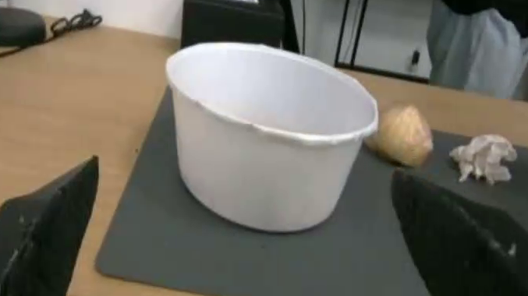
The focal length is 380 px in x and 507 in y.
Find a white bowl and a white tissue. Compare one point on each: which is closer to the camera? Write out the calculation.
White bowl: pixel (239, 120), depth ≈ 32.4 cm
White tissue: pixel (480, 157), depth ≈ 52.3 cm
Comparison: 32.4 < 52.3
Closer: white bowl
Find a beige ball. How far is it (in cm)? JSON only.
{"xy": [402, 139], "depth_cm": 51.0}
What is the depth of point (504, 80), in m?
1.169
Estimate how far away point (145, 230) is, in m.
0.364
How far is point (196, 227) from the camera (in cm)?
37.6
